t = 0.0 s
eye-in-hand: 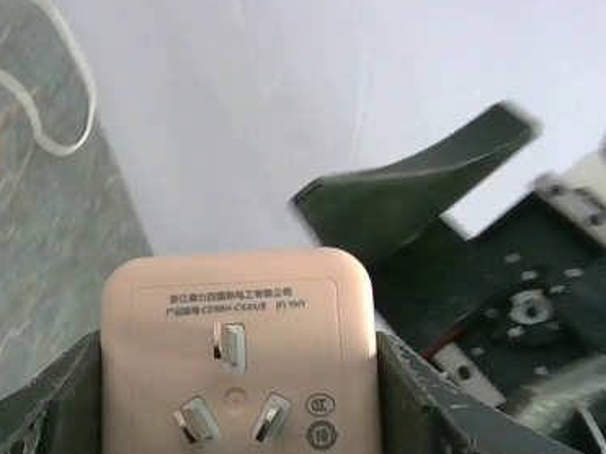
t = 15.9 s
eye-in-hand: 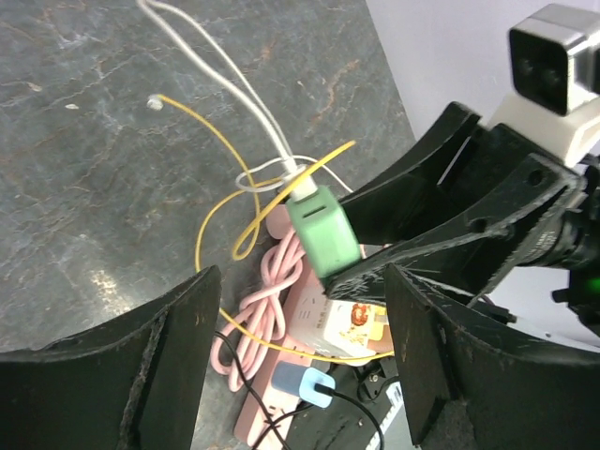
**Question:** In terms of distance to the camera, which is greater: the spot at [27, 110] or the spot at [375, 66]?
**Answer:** spot at [375, 66]

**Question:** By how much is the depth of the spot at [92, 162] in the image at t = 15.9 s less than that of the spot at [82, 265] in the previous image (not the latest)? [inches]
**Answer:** 10.4

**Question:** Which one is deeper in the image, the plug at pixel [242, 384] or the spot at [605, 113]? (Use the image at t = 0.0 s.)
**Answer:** spot at [605, 113]

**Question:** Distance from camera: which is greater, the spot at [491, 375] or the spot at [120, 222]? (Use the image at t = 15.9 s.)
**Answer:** spot at [120, 222]

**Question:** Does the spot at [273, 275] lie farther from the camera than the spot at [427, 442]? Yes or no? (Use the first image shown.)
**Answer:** Yes.

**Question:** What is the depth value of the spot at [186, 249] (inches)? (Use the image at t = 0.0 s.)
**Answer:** 28.6

